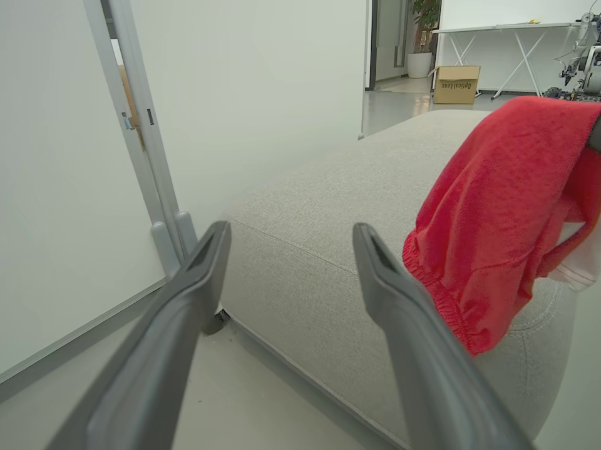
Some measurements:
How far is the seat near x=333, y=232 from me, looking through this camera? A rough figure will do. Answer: 455 mm.
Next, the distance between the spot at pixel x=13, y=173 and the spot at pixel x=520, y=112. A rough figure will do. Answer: 705 mm.
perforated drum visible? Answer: No.
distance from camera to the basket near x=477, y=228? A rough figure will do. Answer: I can't spot any basket.
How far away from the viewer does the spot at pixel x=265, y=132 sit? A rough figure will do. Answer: 940 mm.
